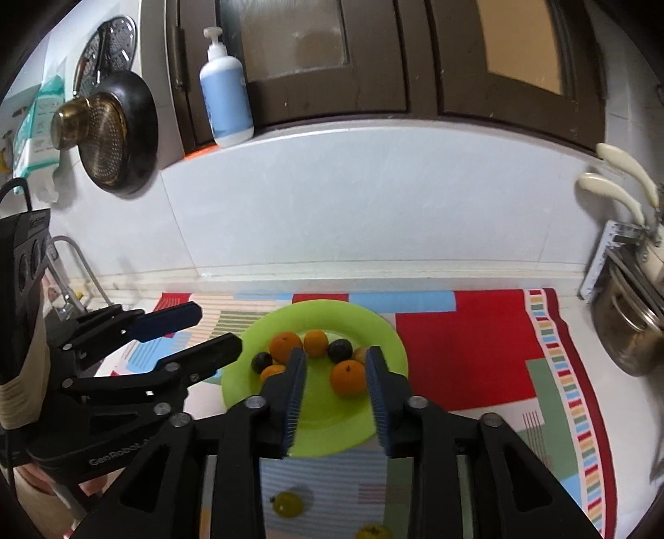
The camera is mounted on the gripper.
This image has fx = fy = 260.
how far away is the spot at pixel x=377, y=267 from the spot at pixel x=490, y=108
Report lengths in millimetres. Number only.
302
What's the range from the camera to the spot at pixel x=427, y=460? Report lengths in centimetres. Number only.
5.3
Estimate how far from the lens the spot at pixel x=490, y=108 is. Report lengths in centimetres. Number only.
24.8
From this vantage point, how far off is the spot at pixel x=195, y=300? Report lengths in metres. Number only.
0.408
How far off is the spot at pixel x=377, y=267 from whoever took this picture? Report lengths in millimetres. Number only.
365
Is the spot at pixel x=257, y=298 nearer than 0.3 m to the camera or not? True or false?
False
